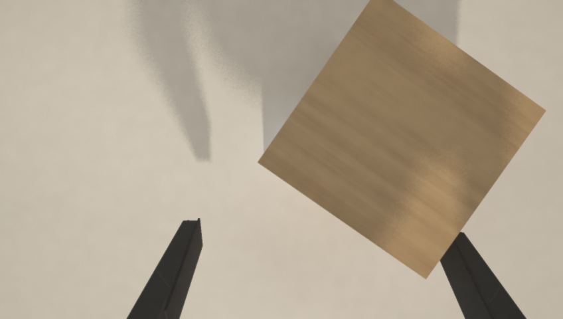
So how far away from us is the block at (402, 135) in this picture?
103 millimetres
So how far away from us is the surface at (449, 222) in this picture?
104 millimetres
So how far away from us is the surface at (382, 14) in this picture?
101 millimetres
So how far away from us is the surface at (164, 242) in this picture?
157 millimetres
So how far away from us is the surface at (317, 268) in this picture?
159 millimetres
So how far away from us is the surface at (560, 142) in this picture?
158 millimetres
